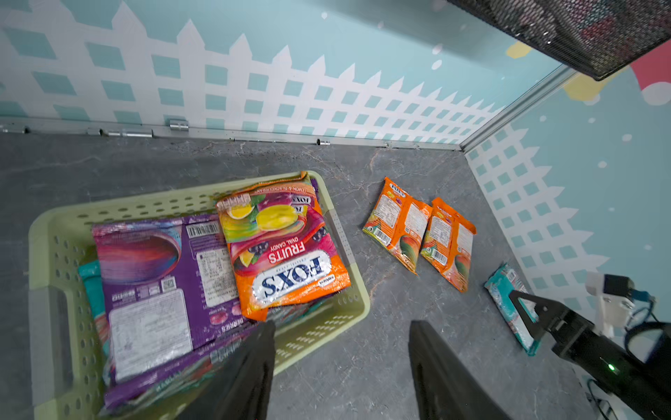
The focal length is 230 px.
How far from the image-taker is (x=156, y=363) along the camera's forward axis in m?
0.222

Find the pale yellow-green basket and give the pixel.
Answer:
[47, 233]

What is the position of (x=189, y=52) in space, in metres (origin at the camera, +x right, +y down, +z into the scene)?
(-0.200, -0.190, 0.313)

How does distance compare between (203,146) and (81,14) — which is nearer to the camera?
(81,14)

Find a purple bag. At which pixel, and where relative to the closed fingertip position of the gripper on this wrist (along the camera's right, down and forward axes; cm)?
(159, 269), offset (-19.0, 1.4, 15.3)

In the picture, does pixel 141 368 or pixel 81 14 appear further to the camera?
pixel 81 14

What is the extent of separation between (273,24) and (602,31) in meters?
0.405

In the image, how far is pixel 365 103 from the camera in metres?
0.505

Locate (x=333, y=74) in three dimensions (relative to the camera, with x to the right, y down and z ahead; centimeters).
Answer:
(-0.8, -21.5, 41.6)

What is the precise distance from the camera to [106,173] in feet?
1.031

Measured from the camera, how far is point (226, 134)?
0.433m

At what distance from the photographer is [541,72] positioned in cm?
60.4

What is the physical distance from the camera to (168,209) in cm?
27.9

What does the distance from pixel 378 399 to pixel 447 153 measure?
2.078 ft

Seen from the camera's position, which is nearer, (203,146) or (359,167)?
(203,146)

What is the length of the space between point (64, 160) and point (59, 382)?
10.15 inches

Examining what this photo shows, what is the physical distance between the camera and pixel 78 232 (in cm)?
24.1

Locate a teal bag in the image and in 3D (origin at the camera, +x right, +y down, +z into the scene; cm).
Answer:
(89, 269), at (-25.5, 6.3, 24.0)

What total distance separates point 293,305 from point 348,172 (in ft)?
0.941

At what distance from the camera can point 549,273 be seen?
0.664m
